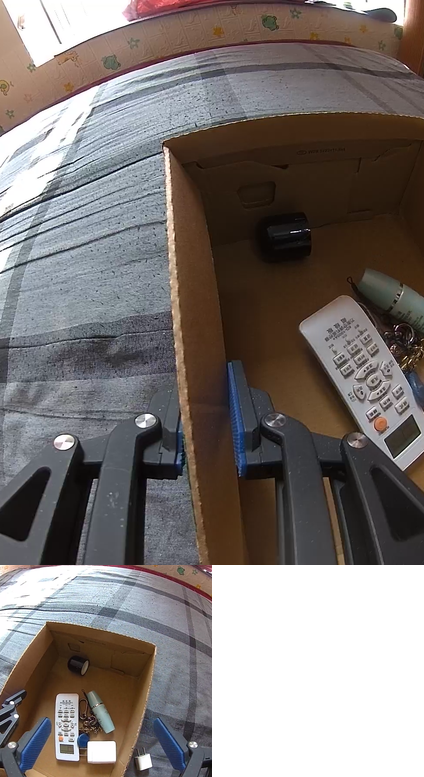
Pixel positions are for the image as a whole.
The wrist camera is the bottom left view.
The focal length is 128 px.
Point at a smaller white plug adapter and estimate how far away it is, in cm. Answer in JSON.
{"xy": [143, 761], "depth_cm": 19.9}
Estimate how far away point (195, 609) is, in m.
0.438
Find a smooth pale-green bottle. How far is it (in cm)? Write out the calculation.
Position in the image: (101, 711)
Endpoints: (89, 691), (110, 731)
Size in pixels = sqrt((110 - 89)^2 + (731 - 691)^2) = 45 px
Actual size ≈ 8.7 cm
Depth = focal length * actual size / size in pixels = 128 * 8.7 / 45 = 24.7 cm
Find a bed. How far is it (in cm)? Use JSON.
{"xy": [178, 636], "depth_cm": 35.1}
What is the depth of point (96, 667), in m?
0.300
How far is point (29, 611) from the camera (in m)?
0.416
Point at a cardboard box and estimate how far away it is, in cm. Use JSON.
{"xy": [145, 694], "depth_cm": 17.1}
